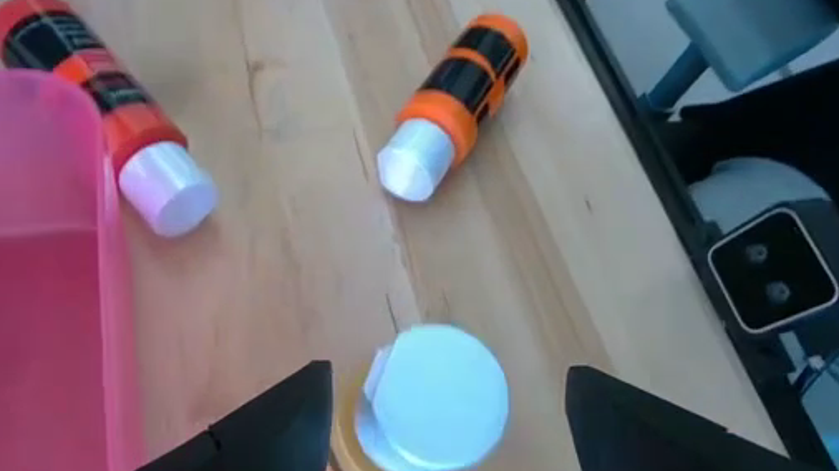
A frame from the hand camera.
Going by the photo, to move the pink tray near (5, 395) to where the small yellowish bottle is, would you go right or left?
right
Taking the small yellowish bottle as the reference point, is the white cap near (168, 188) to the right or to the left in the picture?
left
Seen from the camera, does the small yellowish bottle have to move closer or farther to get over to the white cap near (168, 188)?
farther
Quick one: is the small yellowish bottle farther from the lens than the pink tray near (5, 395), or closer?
closer
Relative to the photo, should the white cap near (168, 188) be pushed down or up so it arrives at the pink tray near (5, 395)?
down
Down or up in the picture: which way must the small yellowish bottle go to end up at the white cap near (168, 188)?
up
